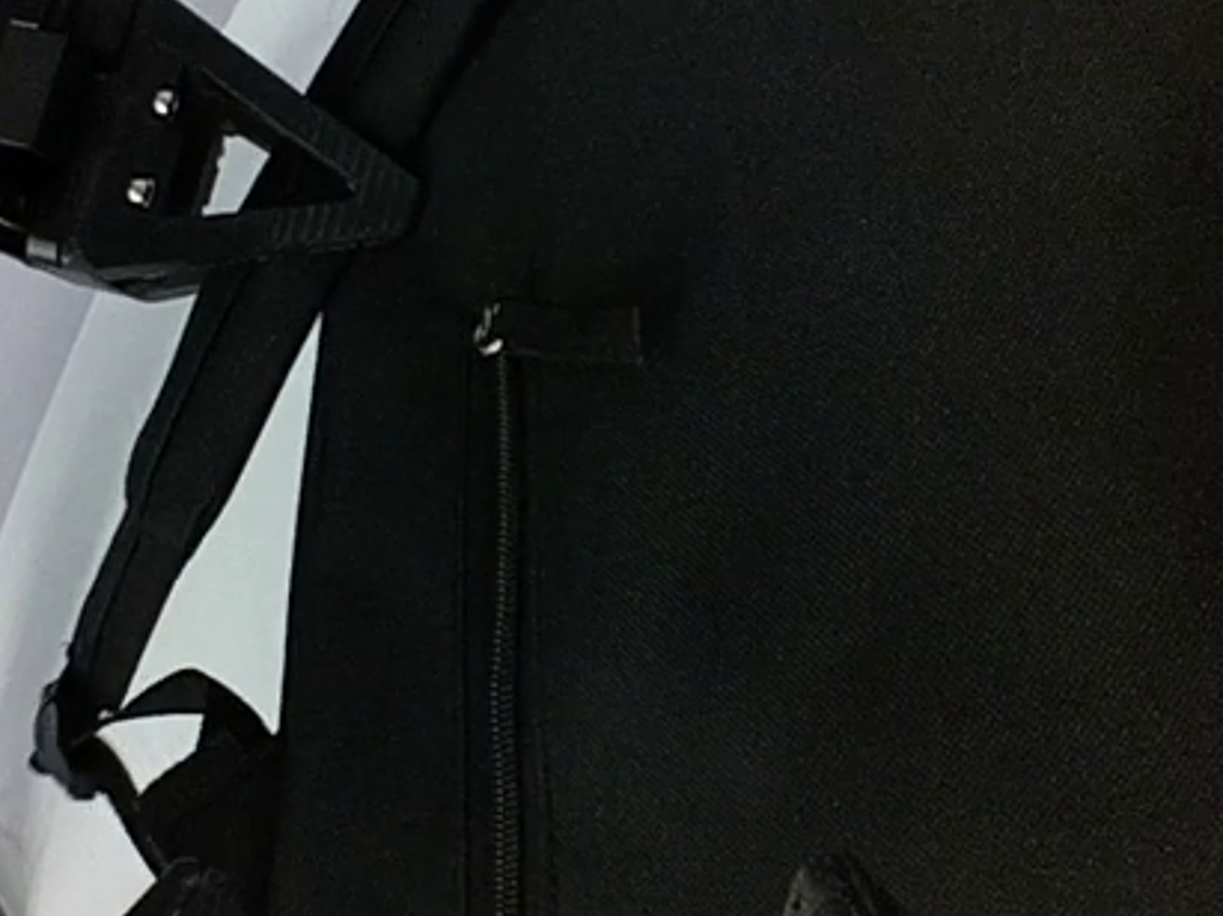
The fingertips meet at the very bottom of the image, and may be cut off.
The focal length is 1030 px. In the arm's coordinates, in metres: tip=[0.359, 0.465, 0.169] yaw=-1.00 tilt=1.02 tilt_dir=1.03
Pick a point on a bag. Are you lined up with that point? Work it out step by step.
Bag: pixel (891, 649)
Going straight down, the gripper lands at: (835, 849)
Gap right in the image: about 0.014 m
Gap up in the image: about 0.033 m
Image right, in the arm's axes = (cos(yaw), sin(yaw)) = (cos(-1.00), sin(-1.00)) = (0.540, -0.841)
Image up, in the arm's axes = (-sin(yaw), cos(yaw)) = (0.841, 0.540)
Move = gap right * image right + gap up * image up = 0.014 * (0.540, -0.841) + 0.033 * (0.841, 0.540) = (0.035, 0.006) m
Target = tip + move = (0.359, 0.465) + (0.035, 0.006) = (0.394, 0.471) m
Distance to move = sqrt(0.035^2 + 0.006^2) = 0.036 m
Lined up (within 0.02 m)? 0.036 >= 0.02, so no
